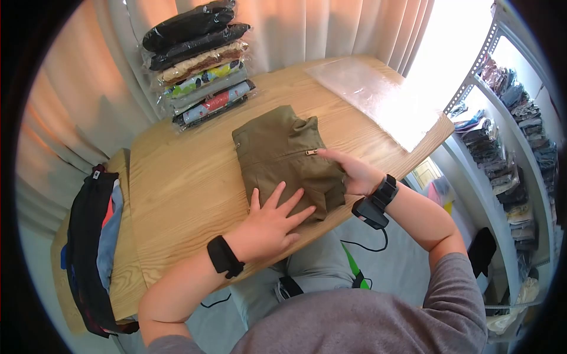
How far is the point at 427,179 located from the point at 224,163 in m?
1.36

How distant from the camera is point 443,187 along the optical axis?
1.01m

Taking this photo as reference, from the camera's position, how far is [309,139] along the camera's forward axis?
379mm

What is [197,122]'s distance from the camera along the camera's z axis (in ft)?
1.50

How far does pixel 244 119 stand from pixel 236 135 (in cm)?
10.1

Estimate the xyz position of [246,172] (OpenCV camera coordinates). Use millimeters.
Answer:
(-97, -23, 366)

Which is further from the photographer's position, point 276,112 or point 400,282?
point 400,282

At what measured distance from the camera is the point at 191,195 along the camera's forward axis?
0.37 m

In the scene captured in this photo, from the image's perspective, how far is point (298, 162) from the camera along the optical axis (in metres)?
0.36

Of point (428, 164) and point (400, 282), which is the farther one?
point (428, 164)

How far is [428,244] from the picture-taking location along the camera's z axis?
0.26m

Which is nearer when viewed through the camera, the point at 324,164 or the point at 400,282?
the point at 324,164

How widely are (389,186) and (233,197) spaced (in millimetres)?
310

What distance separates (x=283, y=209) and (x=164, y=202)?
30.4 cm

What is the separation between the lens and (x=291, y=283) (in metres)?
0.43

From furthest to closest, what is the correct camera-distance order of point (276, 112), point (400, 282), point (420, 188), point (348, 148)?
1. point (420, 188)
2. point (400, 282)
3. point (348, 148)
4. point (276, 112)

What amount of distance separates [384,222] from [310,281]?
0.825 feet

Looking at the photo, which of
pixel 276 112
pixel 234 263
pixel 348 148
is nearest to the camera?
pixel 234 263

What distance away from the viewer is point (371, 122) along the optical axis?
48.8 centimetres

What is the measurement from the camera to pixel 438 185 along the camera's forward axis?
1028 mm

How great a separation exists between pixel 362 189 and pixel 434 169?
128.9 centimetres

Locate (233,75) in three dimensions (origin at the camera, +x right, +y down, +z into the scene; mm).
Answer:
(-162, -298, 414)

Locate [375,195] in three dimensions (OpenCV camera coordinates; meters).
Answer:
(0.146, 0.021, 0.299)
